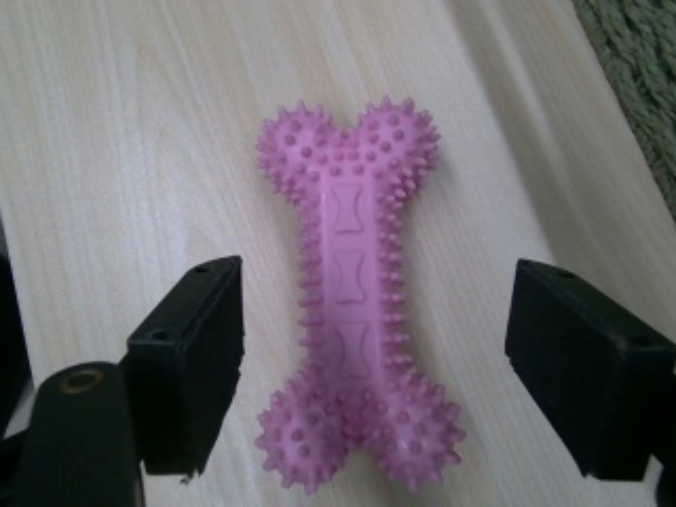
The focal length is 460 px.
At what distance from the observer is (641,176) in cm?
16.2

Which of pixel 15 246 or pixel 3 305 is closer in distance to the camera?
pixel 15 246

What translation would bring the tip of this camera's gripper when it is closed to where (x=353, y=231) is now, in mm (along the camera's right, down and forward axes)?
(-2, -13, 25)

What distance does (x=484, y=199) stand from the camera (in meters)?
0.16

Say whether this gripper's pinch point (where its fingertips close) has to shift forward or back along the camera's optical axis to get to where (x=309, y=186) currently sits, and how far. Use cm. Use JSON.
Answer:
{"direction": "forward", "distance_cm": 3.0}

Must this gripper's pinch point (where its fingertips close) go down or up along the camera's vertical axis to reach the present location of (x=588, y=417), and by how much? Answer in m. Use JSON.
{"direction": "down", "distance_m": 0.020}

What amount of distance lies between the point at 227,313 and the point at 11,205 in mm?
138

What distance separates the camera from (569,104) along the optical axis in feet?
0.55

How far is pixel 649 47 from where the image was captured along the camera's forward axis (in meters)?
0.15

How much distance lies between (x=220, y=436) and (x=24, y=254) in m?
0.10

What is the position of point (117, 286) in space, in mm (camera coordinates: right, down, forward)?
(-80, 12, 165)

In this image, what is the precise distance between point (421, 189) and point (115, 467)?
137 mm

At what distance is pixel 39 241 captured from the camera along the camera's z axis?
170mm

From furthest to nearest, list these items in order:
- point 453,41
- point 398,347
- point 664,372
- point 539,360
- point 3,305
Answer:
point 3,305 > point 453,41 > point 398,347 > point 539,360 > point 664,372

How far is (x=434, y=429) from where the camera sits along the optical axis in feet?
0.41

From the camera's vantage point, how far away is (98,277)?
0.17m

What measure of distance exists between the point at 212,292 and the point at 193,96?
12.2cm

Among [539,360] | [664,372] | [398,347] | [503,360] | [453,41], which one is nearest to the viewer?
[664,372]

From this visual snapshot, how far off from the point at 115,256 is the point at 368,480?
11.9 centimetres

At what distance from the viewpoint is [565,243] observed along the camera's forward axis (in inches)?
6.27

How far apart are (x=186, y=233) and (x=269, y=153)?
47mm

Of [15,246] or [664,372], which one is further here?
[15,246]

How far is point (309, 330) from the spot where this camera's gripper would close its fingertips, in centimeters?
3.2

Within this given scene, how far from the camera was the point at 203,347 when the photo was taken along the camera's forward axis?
0.07 metres

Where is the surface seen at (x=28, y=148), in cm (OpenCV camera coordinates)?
(-12.2, -4.1, 17.8)

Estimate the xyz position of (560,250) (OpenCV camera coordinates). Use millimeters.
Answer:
(77, -1, 159)
